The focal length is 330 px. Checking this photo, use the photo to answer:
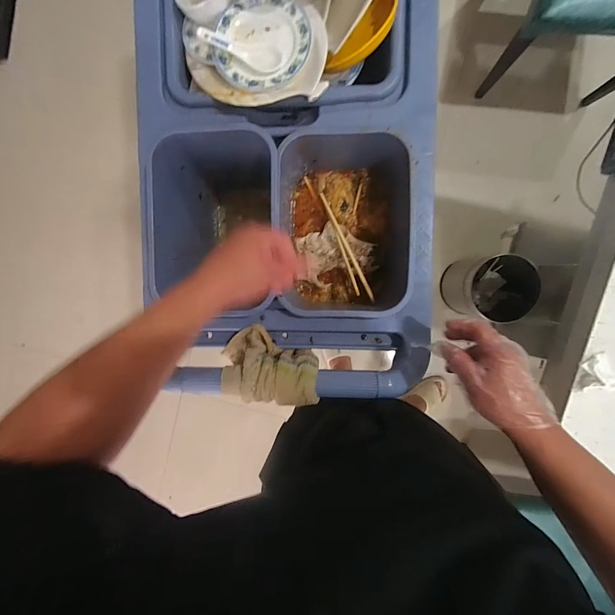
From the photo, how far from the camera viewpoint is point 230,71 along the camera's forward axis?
1.572ft

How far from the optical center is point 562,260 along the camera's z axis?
48.87 inches

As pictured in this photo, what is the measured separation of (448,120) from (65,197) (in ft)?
6.082

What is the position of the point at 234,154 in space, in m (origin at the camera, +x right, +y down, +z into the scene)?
(-0.145, -0.303, 0.637)

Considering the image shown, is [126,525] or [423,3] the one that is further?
[423,3]

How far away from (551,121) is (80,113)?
2094 millimetres

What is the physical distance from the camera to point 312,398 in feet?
1.542

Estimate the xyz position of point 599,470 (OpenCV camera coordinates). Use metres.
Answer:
(0.272, 0.151, 0.320)

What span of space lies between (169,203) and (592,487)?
2.136 feet

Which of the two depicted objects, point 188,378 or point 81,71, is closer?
point 188,378

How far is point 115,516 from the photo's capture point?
0.370m

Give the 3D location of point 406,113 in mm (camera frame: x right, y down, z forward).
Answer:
(151, -299, 502)

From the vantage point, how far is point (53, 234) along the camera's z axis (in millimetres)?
1627

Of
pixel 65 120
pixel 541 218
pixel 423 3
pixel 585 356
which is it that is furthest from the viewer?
pixel 65 120

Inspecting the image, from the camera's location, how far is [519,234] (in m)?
1.392

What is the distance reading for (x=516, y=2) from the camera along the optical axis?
3.723 ft

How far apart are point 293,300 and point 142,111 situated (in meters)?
0.407

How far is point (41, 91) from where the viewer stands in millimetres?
1444

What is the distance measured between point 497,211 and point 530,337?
613mm

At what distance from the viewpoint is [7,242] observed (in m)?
1.564

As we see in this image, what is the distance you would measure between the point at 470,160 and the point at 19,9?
77.52 inches

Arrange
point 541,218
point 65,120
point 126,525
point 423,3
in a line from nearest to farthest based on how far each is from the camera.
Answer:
point 126,525
point 423,3
point 541,218
point 65,120

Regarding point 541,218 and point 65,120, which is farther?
point 65,120
